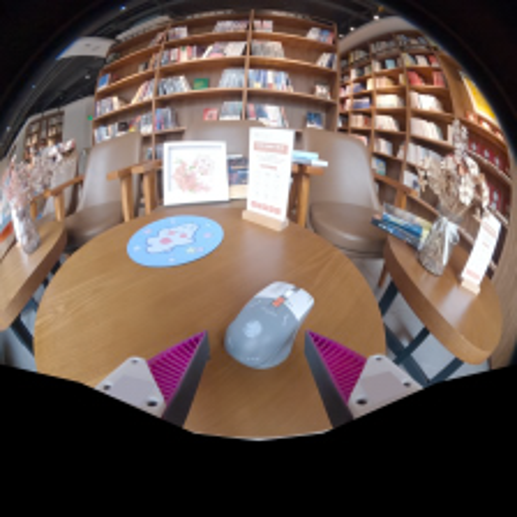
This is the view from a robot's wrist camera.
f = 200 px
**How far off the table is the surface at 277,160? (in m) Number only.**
0.148

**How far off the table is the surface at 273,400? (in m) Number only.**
0.000

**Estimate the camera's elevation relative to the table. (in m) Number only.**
0.198

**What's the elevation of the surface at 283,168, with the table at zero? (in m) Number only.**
0.133

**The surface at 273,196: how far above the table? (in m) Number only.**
0.067

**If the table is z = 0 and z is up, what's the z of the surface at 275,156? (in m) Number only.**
0.156

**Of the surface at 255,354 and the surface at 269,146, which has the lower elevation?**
surface at 255,354

